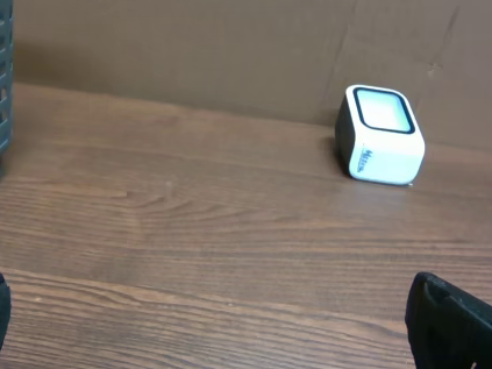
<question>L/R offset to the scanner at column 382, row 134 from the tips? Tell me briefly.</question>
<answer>It's 0.224 m right.</answer>
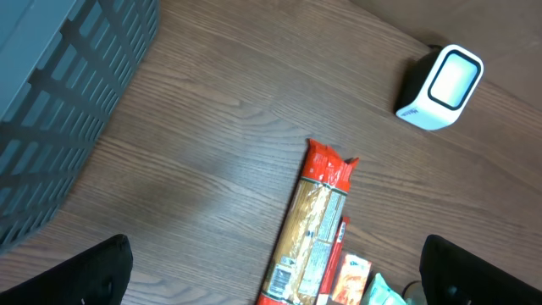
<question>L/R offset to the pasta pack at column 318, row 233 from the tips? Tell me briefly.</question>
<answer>It's 0.069 m right.</answer>
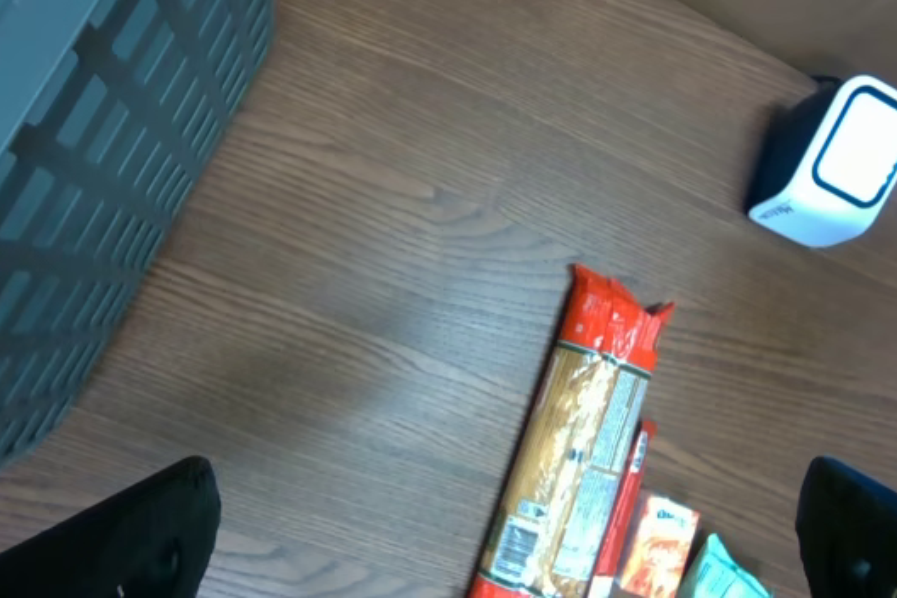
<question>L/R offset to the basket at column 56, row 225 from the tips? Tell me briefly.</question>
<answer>It's 0.167 m left.</answer>
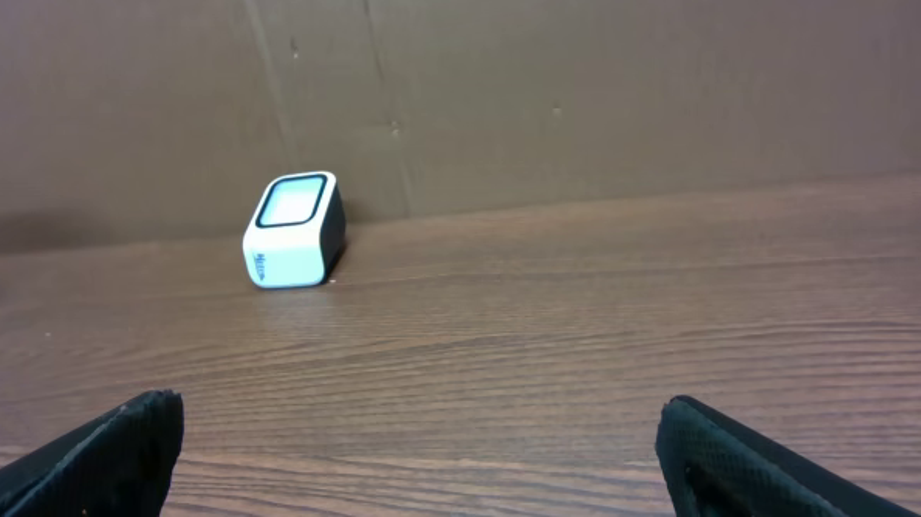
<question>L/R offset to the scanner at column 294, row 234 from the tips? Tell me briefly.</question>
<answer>It's 0.134 m left.</answer>
